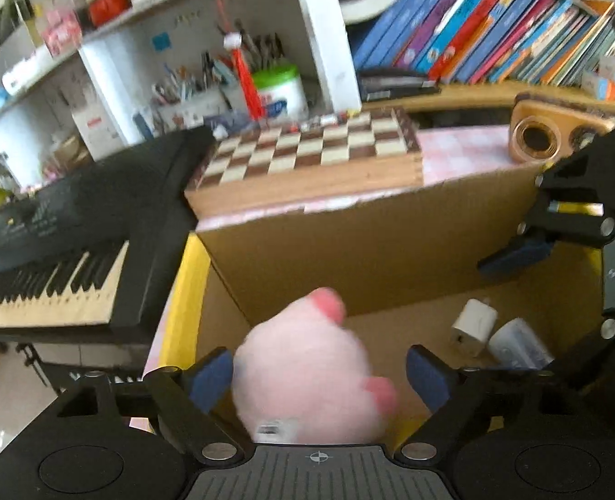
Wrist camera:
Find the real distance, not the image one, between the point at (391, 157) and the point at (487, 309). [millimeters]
roughly 200 mm
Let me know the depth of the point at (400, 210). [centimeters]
roughly 19.8 cm
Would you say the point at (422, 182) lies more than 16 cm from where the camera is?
yes
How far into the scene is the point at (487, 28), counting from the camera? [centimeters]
roughly 40.9 cm
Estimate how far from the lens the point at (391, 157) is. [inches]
roughly 13.8 in
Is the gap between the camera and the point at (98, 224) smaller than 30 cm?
no
